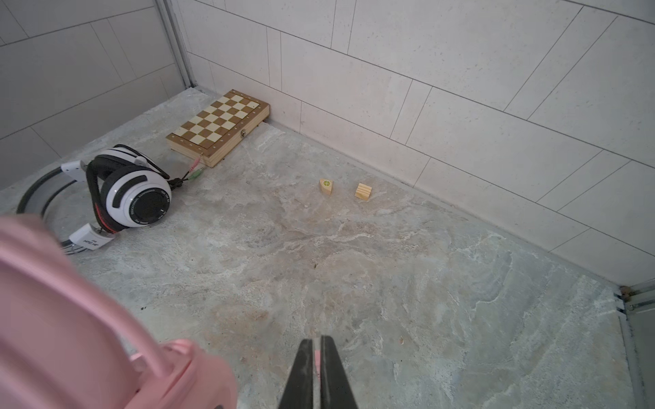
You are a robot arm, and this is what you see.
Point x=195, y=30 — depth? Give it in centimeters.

60.2 cm.

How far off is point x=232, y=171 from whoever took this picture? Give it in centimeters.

52.3 cm.

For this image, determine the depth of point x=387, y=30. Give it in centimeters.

39.8 cm.

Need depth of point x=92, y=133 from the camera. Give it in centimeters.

58.4 cm.

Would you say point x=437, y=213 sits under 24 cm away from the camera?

No.

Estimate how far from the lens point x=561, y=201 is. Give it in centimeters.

42.8 cm.

